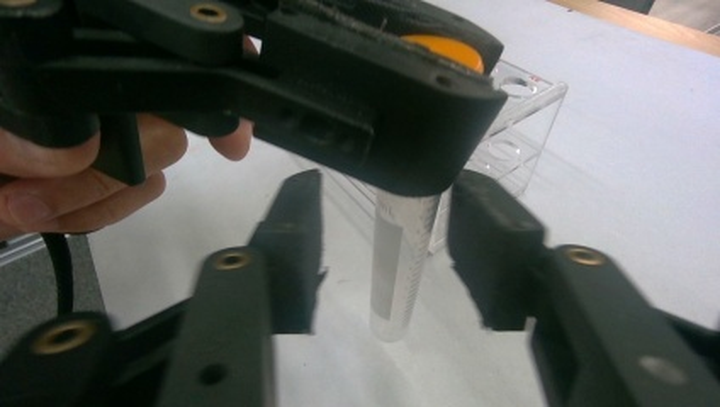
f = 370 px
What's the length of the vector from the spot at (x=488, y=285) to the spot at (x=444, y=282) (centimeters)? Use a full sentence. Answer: The distance from the spot at (x=488, y=285) to the spot at (x=444, y=282) is 11.0 cm.
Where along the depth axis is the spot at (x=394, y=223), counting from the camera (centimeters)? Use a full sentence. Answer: From the look of it, the spot at (x=394, y=223) is 9.6 cm from the camera.
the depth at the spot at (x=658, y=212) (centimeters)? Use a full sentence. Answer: Looking through the camera, the spot at (x=658, y=212) is about 21.3 cm away.
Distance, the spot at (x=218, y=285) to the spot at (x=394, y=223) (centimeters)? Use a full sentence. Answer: The distance from the spot at (x=218, y=285) to the spot at (x=394, y=223) is 4.7 cm.
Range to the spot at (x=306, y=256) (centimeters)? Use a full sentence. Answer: Measured from the camera, the spot at (x=306, y=256) is 7.9 cm away.
